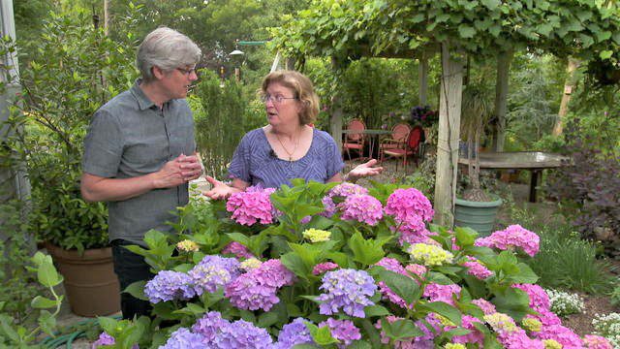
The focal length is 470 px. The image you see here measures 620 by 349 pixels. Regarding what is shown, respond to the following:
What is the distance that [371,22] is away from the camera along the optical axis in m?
4.59

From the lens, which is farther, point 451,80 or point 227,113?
point 227,113

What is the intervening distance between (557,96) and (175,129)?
10795 mm

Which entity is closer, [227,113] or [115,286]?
[115,286]

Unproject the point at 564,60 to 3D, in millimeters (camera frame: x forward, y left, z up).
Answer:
(5703, -3072, 1375)

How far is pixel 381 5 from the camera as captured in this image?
418cm

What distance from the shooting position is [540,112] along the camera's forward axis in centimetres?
1017

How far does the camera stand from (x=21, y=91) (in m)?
3.02

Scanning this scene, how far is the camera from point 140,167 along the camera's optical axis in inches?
69.3

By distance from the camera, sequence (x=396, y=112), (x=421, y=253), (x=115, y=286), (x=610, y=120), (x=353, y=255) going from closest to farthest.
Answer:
(x=421, y=253) < (x=353, y=255) < (x=115, y=286) < (x=610, y=120) < (x=396, y=112)

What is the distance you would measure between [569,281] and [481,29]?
2127mm

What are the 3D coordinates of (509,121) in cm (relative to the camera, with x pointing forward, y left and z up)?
(988, -417, 111)

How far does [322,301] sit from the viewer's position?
93 centimetres

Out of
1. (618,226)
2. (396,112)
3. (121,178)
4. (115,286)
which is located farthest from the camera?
(396,112)

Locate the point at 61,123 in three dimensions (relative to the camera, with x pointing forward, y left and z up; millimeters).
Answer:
(3162, 1664, 341)

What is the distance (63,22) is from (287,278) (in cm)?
281

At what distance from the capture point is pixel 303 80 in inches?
89.9

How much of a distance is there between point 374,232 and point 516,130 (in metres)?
9.75

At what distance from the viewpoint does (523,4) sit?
400cm

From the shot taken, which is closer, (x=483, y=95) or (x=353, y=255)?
(x=353, y=255)

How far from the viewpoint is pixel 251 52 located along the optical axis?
92.3 feet

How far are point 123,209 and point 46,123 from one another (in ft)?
6.21

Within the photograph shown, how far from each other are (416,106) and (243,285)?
8.61 meters
